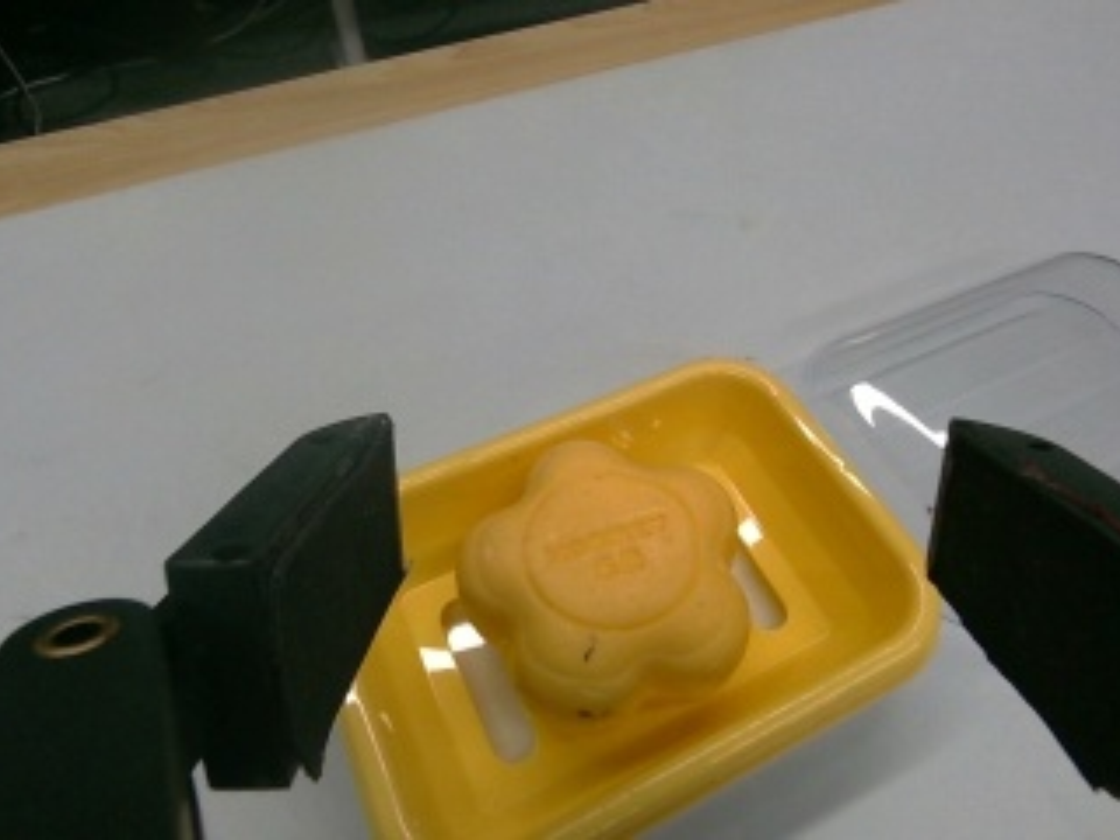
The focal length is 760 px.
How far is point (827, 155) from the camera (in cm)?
32.4
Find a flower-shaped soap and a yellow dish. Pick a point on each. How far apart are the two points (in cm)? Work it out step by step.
Flower-shaped soap: at (600, 589), depth ≈ 15.5 cm
Yellow dish: at (474, 764), depth ≈ 17.2 cm
Gap across the image ≈ 5.2 cm
Depth gap = 17.2 − 15.5 = 1.7 cm
Straight-line distance = √(gap across the image² + depth gap²) = √(5.2² + 1.7²) = 5.5 cm
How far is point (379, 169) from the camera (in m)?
0.31
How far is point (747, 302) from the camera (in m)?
0.27
